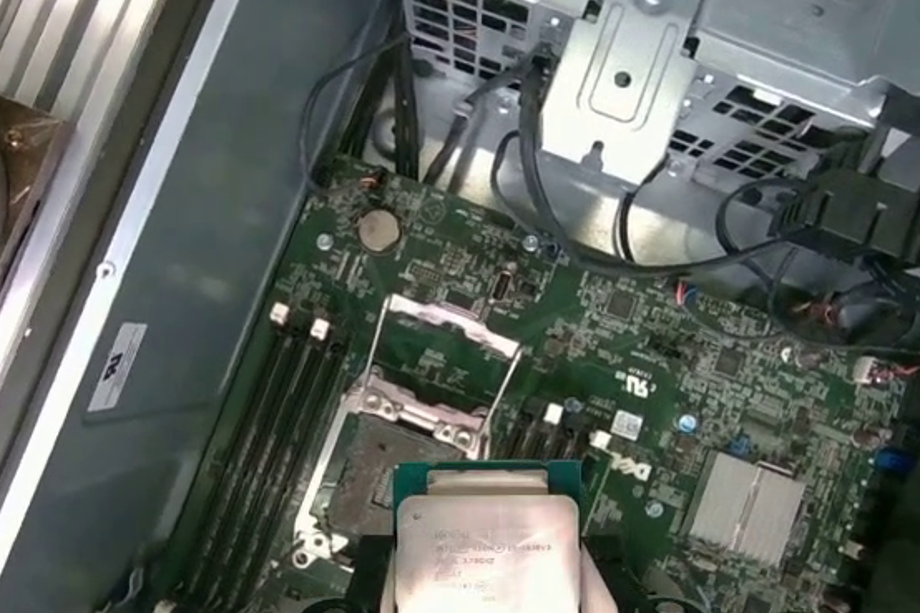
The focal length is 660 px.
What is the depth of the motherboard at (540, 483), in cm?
31.4
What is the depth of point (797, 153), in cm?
28.6
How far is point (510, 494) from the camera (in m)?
0.160
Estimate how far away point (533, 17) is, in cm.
26.0
